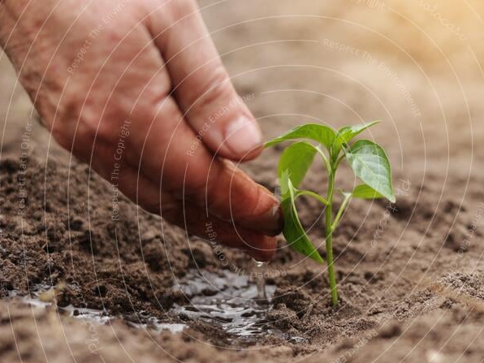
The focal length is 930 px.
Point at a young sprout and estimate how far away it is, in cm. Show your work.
Location: (331, 158)
Edge pixels: (333, 304), (344, 127)
Size in the image = √((344 - 333)² + (304 - 127)²) = 177 px
Physical size ≈ 7.3 cm
Distance from the camera = focal length × physical size / size in the image = 930 × 7.3 / 177 = 38.4 cm
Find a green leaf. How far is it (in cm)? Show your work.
Location: (296, 227)
Edge pixels: (287, 179), (315, 261)
Size in the image = √((315 - 287)² + (261 - 179)²) = 87 px
Physical size ≈ 3.6 cm
Distance from the camera = focal length × physical size / size in the image = 930 × 3.6 / 87 = 38.5 cm
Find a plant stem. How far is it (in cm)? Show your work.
Location: (330, 239)
Edge pixels: (329, 174), (334, 305)
Size in the image = √((334 - 329)² + (305 - 174)²) = 131 px
Physical size ≈ 5.6 cm
Distance from the camera = focal length × physical size / size in the image = 930 × 5.6 / 131 = 39.8 cm
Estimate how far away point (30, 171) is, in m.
0.463
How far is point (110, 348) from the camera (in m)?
0.353
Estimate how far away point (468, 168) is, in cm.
51.1
